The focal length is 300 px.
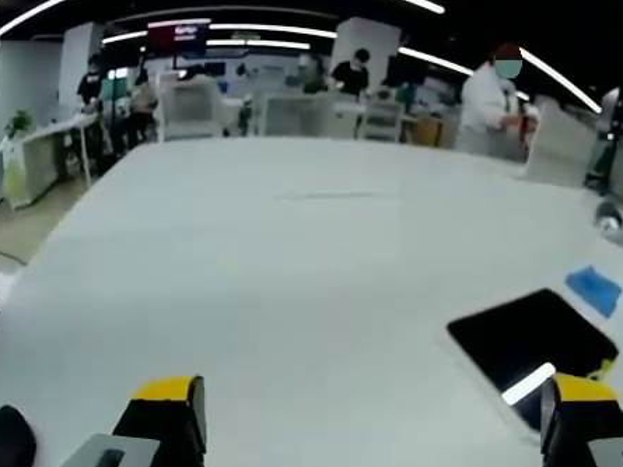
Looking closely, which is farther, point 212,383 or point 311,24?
point 311,24

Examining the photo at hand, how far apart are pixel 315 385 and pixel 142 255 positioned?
0.998 ft

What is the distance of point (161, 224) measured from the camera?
18.02 inches

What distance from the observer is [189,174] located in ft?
2.26

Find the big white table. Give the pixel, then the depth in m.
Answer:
[294, 283], 0.347 m

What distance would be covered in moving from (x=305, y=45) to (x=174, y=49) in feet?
9.64

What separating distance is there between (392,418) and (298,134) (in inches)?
77.85

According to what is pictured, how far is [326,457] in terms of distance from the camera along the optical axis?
16.6 centimetres

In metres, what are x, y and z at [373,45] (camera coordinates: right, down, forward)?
(0.898, -3.240, 4.281)

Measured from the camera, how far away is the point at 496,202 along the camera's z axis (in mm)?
692

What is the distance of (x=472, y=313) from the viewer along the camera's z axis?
0.30m

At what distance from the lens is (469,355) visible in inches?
9.57

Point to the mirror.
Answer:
(534, 337)

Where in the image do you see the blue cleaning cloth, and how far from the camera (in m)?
(592, 290), 0.314 m

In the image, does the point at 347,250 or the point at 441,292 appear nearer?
the point at 441,292

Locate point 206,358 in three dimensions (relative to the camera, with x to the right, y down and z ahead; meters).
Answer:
(-0.099, 0.110, 0.241)

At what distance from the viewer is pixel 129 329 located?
0.26 meters

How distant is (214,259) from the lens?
1.244 ft

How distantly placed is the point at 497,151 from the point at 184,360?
6.068ft

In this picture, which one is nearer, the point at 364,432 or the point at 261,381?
the point at 364,432
